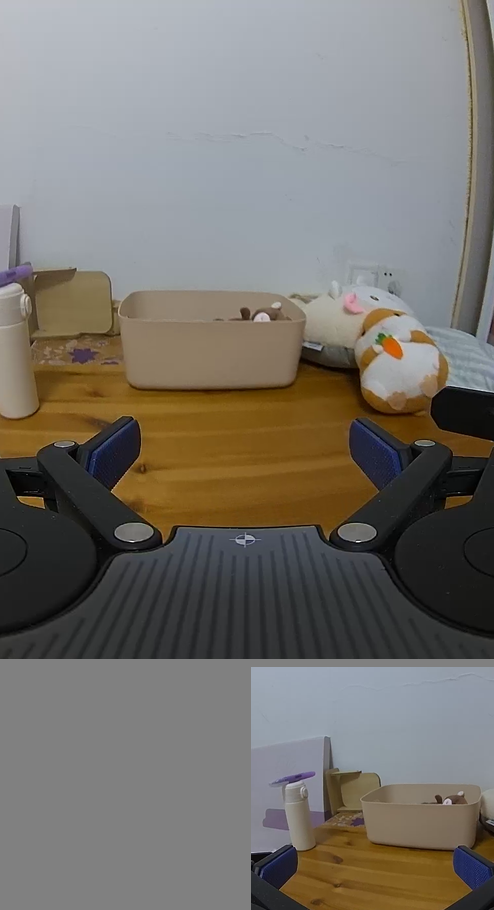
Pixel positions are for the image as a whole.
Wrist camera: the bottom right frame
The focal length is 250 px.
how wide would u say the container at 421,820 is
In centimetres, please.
Around 28 cm
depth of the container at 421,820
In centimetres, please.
Around 54 cm
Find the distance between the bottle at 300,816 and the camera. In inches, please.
Around 24 in
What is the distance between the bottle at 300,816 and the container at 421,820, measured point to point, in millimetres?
Around 304 mm
